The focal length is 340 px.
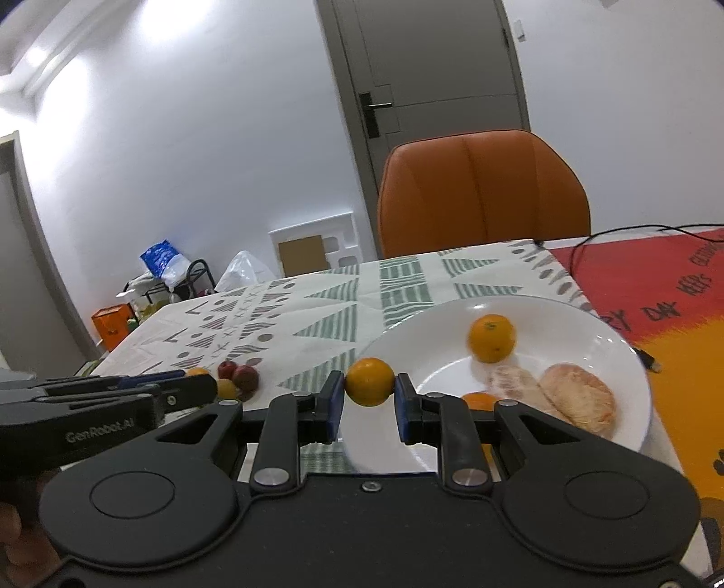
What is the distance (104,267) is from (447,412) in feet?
8.93

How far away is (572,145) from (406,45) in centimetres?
89.6

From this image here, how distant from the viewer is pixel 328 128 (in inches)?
59.06

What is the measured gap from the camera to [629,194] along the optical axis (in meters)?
0.78

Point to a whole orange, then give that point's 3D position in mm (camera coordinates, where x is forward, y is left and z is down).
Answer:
[492,339], at (246, -92, 31)

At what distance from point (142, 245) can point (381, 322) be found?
2.16 metres

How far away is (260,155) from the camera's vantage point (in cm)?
157.6

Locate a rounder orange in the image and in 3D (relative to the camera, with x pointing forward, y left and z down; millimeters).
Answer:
(370, 381), at (133, 0, 33)

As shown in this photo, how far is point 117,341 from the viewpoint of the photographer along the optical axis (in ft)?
6.79

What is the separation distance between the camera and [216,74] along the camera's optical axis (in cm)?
135.6

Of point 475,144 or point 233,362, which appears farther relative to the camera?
point 475,144

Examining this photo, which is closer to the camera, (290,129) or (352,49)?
(352,49)

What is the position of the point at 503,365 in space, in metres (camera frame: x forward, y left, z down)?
(0.250, -0.104, 0.053)

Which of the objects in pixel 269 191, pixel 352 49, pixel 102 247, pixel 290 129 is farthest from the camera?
pixel 102 247

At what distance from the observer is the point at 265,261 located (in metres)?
1.85

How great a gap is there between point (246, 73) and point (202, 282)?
1239 millimetres

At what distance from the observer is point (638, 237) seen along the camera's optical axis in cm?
41.4

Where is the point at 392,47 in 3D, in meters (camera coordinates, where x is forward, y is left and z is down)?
(1.282, -0.101, -1.197)

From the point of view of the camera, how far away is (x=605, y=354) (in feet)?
0.65

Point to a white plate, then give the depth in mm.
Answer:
[565, 316], 241 mm
